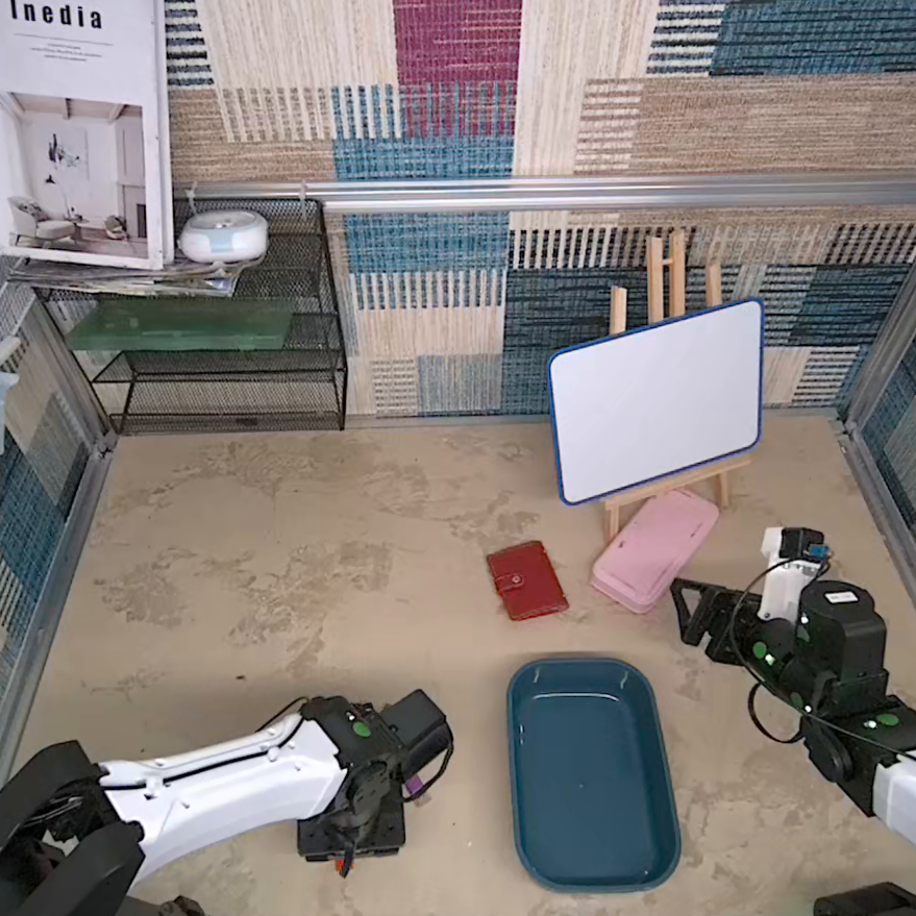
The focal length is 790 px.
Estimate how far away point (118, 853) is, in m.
0.43
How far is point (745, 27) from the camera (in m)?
0.83
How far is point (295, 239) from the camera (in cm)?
96.8
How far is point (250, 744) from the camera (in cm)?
55.8
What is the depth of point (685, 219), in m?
1.02
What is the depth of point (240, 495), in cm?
115.1
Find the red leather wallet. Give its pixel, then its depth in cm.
(530, 585), 103.1 cm
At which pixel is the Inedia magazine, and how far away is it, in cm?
(81, 169), 81.0 cm
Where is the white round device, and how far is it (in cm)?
(206, 237), 87.9 cm
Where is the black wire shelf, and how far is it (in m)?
(297, 388), 1.216 m
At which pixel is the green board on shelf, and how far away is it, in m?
(108, 323), 1.018 m
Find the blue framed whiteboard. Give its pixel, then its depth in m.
(669, 399), 0.957 m
